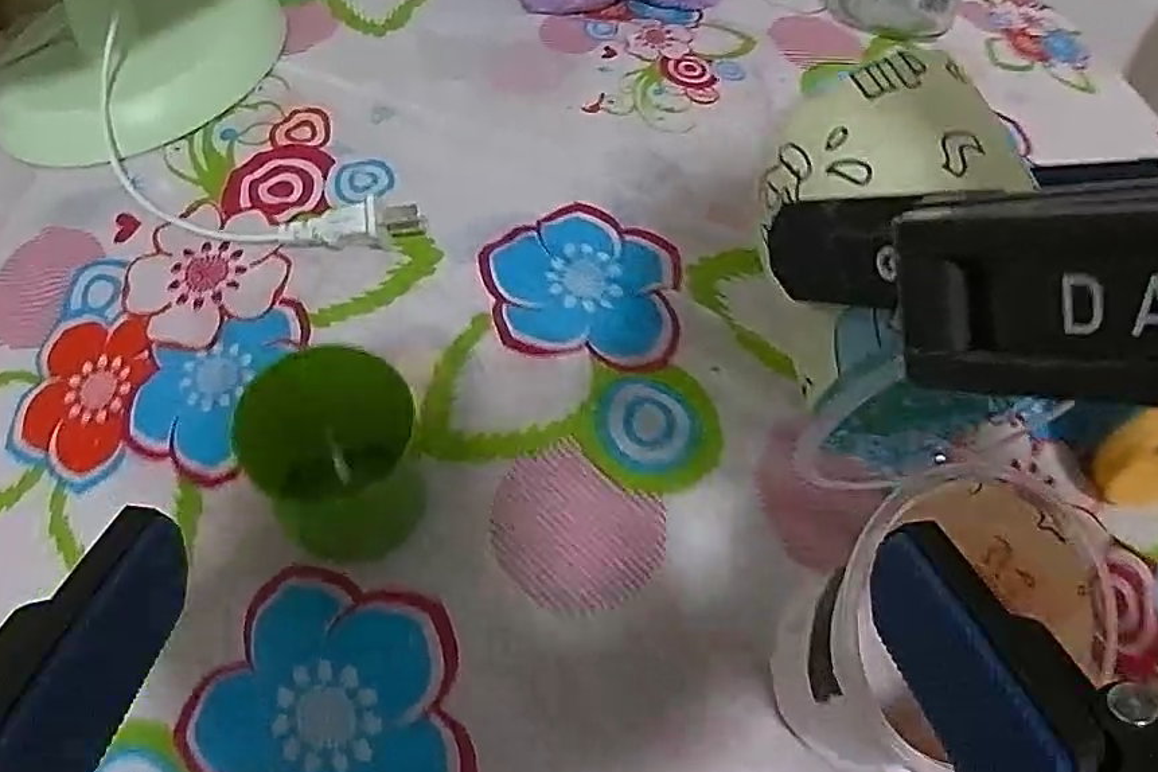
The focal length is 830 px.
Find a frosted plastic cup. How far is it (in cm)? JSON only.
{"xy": [847, 702], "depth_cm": 16.2}
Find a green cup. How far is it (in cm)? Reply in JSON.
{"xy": [324, 429], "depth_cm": 24.9}
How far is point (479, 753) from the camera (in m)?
0.201
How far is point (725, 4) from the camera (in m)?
0.448
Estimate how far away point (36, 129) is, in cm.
35.6
